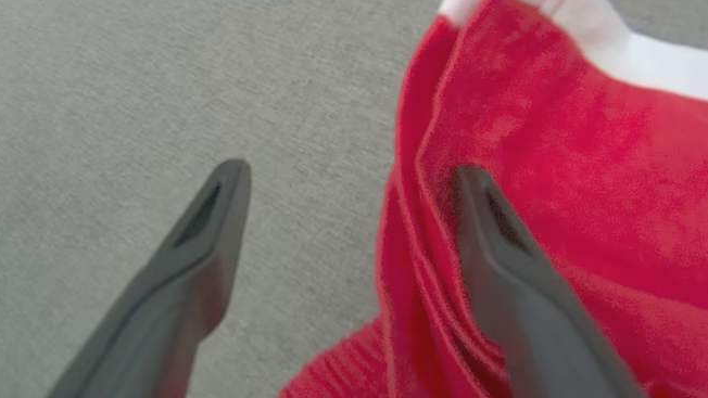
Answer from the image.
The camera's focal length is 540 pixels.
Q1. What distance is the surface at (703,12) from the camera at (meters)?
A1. around 0.180 meters

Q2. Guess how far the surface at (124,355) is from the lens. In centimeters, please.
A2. around 6.8 centimeters

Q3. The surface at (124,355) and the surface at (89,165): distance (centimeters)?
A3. around 20.1 centimeters

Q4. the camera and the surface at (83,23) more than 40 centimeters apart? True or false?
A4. false

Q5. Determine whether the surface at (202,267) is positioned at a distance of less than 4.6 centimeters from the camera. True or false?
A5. false

